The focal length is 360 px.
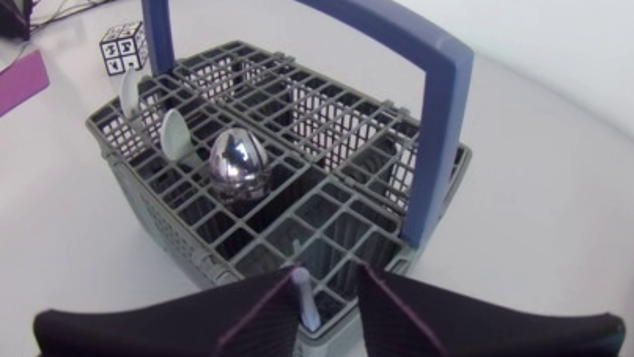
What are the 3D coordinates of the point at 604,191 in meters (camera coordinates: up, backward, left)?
(-0.016, -0.341, -0.359)

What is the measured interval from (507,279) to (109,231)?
359mm

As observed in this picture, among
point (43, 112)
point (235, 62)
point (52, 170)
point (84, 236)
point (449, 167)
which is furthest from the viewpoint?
point (43, 112)

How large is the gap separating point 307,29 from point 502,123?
0.359 meters

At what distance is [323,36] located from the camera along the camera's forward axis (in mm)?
563

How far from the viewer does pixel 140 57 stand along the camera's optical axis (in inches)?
18.98

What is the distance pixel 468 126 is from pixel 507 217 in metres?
0.141

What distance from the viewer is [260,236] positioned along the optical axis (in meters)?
0.143

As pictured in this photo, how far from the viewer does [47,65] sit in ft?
1.733

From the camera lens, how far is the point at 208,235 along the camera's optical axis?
0.155 m

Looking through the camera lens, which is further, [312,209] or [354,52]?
[354,52]

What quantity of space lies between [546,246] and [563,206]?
0.069 m

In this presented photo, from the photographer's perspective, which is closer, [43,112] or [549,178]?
[549,178]

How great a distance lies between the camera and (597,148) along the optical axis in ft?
1.306

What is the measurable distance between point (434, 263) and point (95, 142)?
39.7 centimetres

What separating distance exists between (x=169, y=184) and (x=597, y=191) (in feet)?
1.480

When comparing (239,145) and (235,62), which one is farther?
(235,62)

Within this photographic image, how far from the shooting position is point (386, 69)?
49.3 centimetres

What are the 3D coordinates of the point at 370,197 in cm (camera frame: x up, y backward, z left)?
(-0.9, -17.4, -2.6)

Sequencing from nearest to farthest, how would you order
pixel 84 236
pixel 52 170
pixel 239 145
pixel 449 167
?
pixel 449 167
pixel 239 145
pixel 84 236
pixel 52 170

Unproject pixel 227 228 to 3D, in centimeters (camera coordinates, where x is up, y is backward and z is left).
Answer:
(-2.3, -15.9, 4.1)

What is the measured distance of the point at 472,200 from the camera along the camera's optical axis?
1.080ft

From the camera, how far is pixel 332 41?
55.0 centimetres
